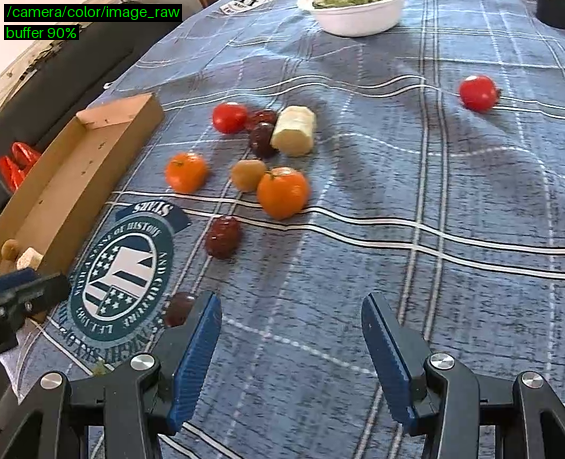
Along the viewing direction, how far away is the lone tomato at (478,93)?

around 20.6 centimetres

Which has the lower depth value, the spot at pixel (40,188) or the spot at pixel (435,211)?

the spot at pixel (435,211)

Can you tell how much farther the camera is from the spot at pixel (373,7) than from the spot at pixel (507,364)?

around 16.6 centimetres

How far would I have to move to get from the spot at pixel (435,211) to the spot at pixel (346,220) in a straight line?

around 5.8 centimetres

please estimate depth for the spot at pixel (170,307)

around 19.2 centimetres

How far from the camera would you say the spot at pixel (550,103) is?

around 19.6 centimetres

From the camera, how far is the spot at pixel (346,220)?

around 20.7 centimetres

